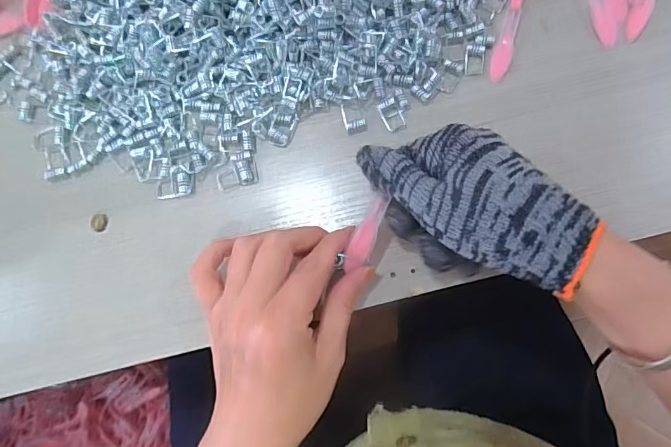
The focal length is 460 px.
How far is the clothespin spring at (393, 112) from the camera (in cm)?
31.7
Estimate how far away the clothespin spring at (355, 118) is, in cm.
31.7
